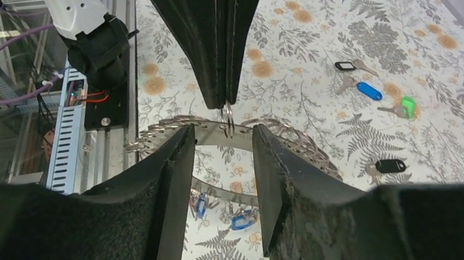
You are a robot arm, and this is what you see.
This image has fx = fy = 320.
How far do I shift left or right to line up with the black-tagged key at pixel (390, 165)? Right by 25.6 cm
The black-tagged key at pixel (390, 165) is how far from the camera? ~48.7 cm
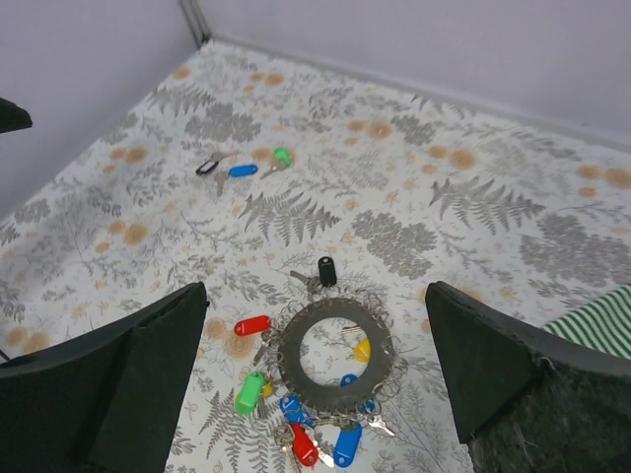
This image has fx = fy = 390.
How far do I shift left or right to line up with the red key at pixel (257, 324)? Left by 7.8 cm
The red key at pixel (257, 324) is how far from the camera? ~49.6 cm
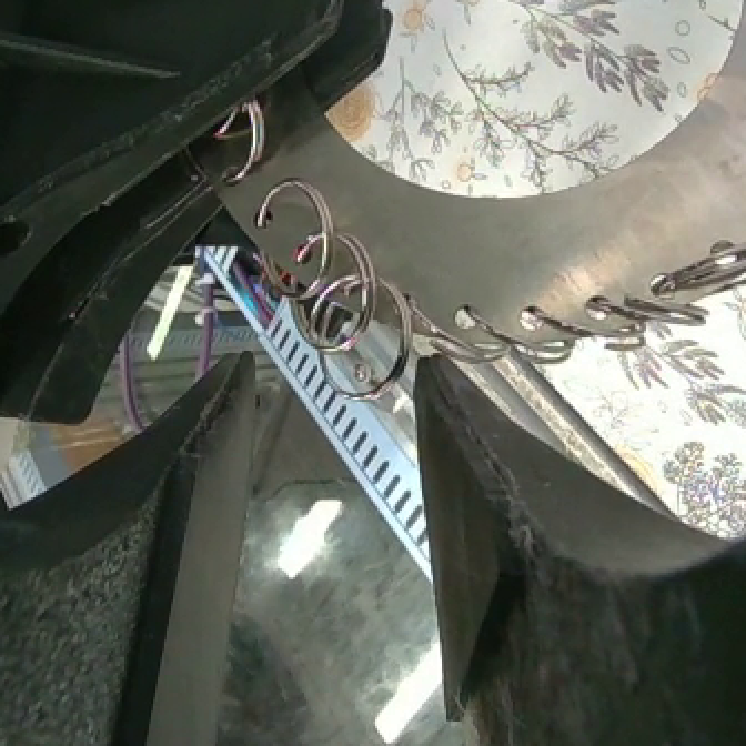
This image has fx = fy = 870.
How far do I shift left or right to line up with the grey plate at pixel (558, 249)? Right by 3.8 cm
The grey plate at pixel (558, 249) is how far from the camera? ~15.1 cm
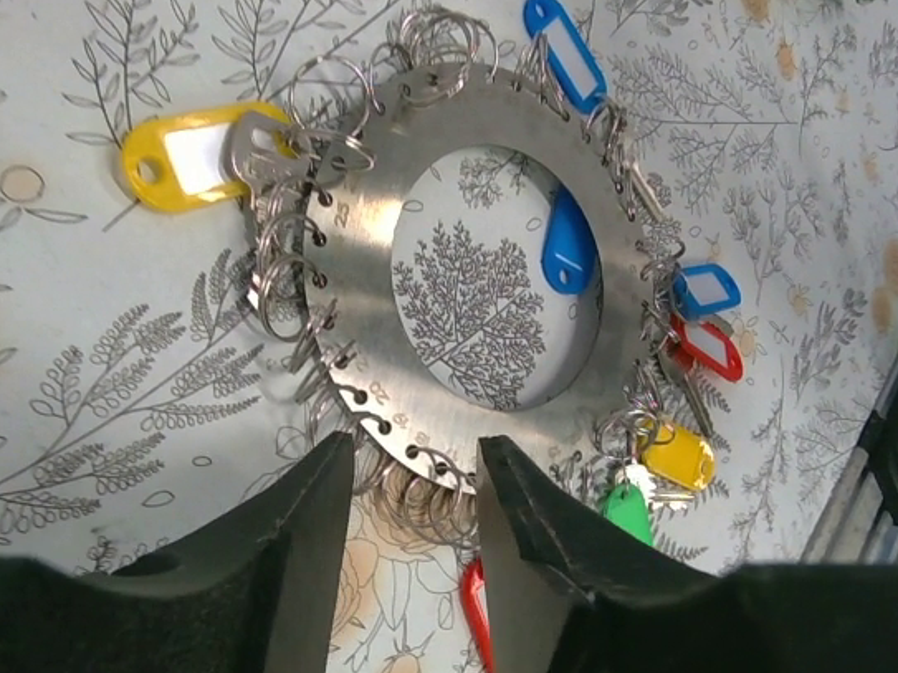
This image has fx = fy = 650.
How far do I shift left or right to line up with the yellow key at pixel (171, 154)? Left by 5.9 cm
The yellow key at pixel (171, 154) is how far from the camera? ~15.7 cm
